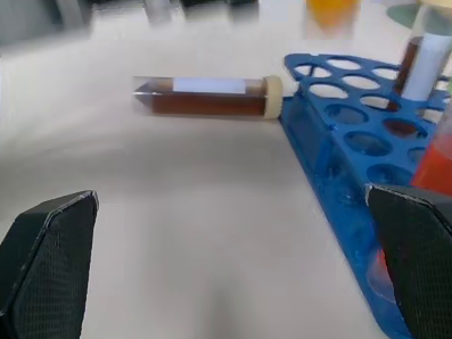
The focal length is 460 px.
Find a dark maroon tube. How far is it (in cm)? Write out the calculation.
Location: (208, 96)
Edges: (136, 98), (281, 98)
Size in pixels = 281 - 136 = 145 px
Actual size ≈ 10.6 cm
Depth = focal length × actual size / size in pixels = 460 × 10.6 / 145 = 33.6 cm
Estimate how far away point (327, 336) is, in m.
0.20
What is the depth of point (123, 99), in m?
0.36
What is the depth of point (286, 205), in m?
0.28
